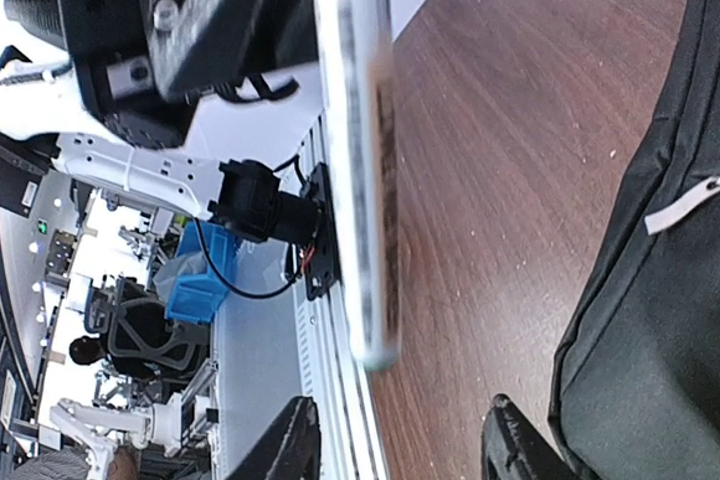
Horizontal and vertical move so the jaws point at the marker at (358, 156) (millimetres)?
7 mm left; 66 mm up

